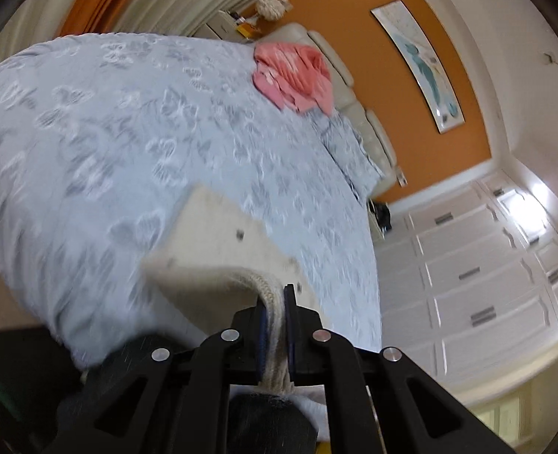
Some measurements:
Of the pair point 401,268 and point 126,146, the one farther out is point 401,268.
Between point 344,56 and point 434,198, the one that lies farther from the camera is point 434,198.
Between point 294,85 and point 213,212, the one that lies farther from the camera is point 294,85.
The estimated depth of point 318,95 from the camera is 4.6 feet.
Taking depth into account, point 294,85 and point 318,95 are 0.7 feet apart.
The distance from point 401,268 to point 344,56 is 6.9 feet.
From point 213,212 to point 126,146 it is 0.7 feet.
